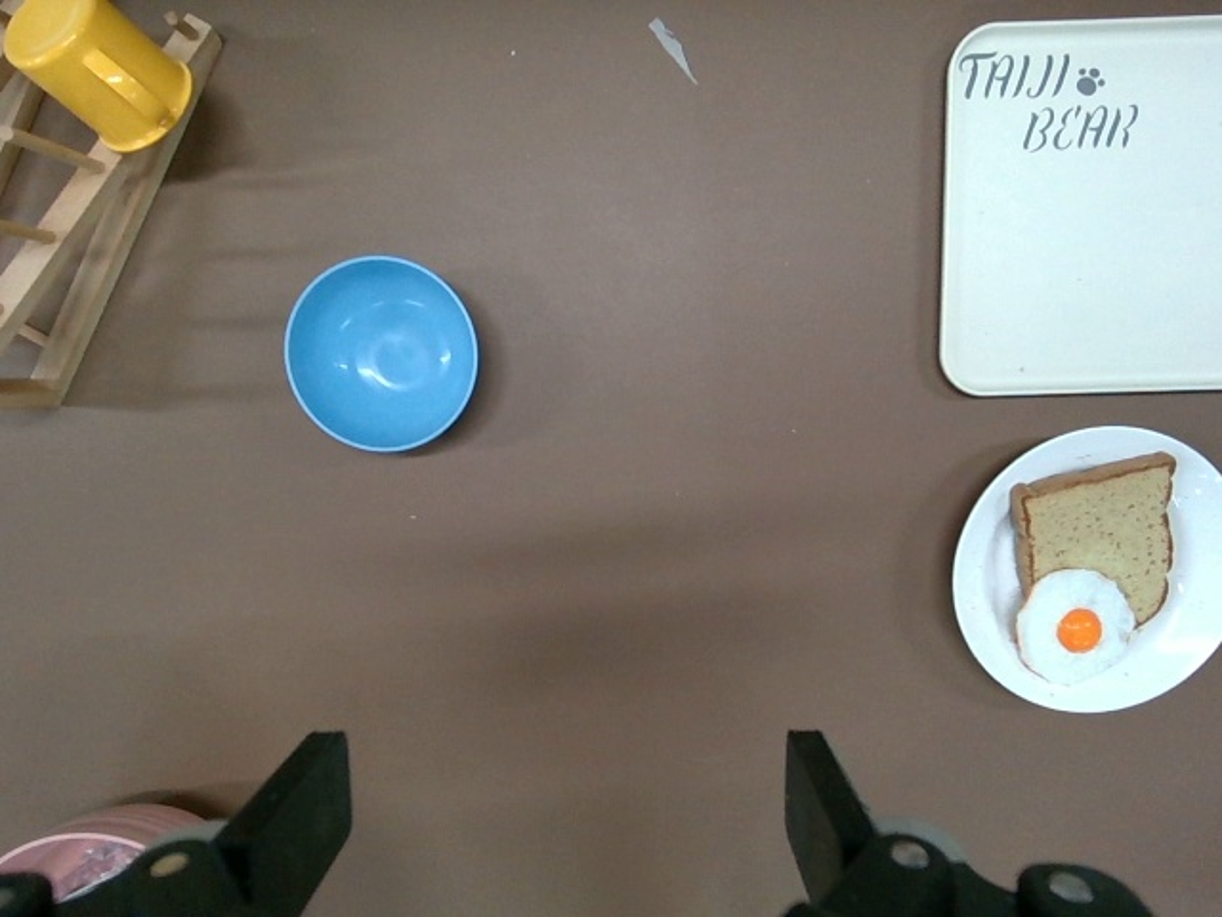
Input: Mirror this picture across its vertical midline: is the plate near (1180, 635) now left or right of centre?
Output: left
Input: If you pull the plate near (1180, 635) toward the centre of the photo, on which side of it are you, left or right?
Output: left
Input: Would the fried egg near (1075, 621) sit on the right once the photo is rotated through 180 degrees?
Output: no
Input: If the photo were rotated a quarter turn counterclockwise, would the fried egg near (1075, 621) end up nearer the top or bottom?
Output: top
